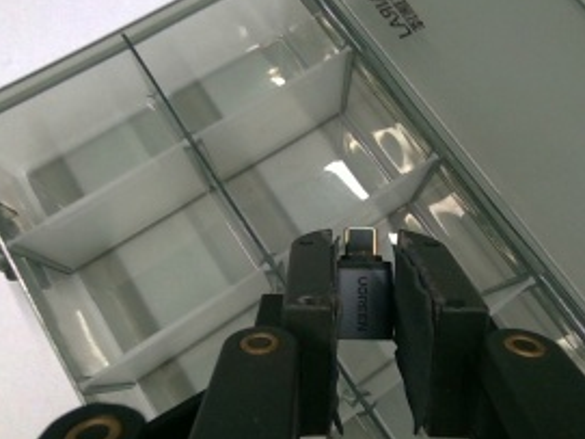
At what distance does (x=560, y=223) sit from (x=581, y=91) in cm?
6.3

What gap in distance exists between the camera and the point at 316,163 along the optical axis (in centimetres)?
19.3

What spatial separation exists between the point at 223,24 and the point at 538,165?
138 mm

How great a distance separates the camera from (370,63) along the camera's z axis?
16.4cm

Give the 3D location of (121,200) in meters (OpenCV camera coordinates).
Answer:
(-0.056, -0.006, 0.157)

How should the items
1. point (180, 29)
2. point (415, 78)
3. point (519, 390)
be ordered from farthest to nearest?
point (415, 78), point (180, 29), point (519, 390)

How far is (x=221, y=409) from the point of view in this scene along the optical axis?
5.3 centimetres

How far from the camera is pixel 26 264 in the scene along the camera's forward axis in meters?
0.15

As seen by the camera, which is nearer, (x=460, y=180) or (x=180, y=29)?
(x=460, y=180)

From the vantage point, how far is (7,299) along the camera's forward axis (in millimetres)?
181

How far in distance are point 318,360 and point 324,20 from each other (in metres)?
0.14

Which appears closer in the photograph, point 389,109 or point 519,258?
point 519,258

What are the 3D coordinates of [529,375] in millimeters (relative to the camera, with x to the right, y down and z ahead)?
(30, 20, 58)

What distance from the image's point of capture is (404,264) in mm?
85

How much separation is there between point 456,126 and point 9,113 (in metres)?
0.16

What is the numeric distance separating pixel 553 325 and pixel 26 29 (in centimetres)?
24.5

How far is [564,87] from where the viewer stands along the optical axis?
19.9 centimetres

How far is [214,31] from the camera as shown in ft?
0.60

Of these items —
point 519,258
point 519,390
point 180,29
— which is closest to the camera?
point 519,390

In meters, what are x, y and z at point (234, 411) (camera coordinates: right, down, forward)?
(-0.007, 0.022, 0.053)

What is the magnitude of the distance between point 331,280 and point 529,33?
0.19 meters

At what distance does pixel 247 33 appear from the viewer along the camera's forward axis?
0.645ft

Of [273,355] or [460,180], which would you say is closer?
[273,355]
